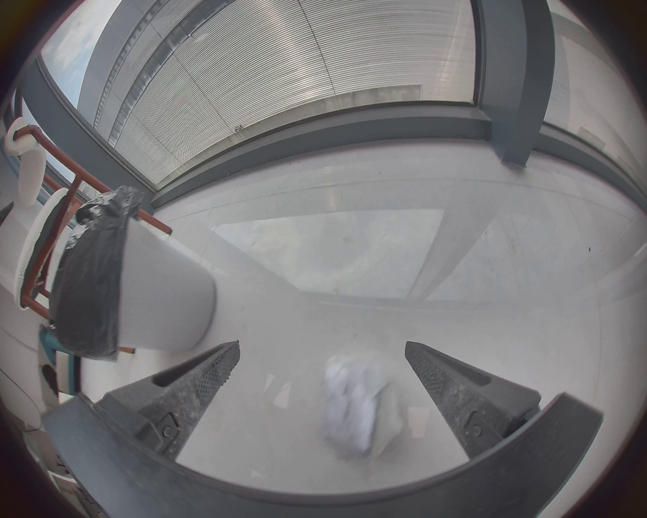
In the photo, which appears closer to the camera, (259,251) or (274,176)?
(259,251)

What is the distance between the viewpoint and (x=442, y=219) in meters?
0.21

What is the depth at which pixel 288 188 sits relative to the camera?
1.148 feet

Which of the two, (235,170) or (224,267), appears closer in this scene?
(224,267)

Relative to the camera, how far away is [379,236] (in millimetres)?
234

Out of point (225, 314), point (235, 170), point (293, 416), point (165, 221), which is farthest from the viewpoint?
point (165, 221)

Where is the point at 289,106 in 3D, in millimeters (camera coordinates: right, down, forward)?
(-82, -385, 350)

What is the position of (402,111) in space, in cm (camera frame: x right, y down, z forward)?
(16.6, -30.5, 27.5)

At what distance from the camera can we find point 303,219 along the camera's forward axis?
11.58 inches

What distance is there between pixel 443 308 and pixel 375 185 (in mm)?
215

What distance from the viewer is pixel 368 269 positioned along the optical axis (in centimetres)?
21.9

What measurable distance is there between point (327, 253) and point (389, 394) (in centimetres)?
19.3

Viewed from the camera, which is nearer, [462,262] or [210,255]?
[462,262]

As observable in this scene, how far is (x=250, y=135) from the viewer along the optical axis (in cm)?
43.3

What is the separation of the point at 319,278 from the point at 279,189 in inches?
9.13

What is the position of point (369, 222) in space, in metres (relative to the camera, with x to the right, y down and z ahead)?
(0.069, -0.054, 0.249)

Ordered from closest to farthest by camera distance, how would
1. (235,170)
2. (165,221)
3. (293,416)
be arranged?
(293,416)
(235,170)
(165,221)

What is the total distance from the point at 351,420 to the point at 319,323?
0.12 metres

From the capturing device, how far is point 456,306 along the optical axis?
165 mm

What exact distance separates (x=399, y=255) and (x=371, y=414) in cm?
18.9

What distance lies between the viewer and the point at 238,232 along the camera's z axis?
0.34m

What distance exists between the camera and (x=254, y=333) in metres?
0.23

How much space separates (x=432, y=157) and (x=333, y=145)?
8.61 inches
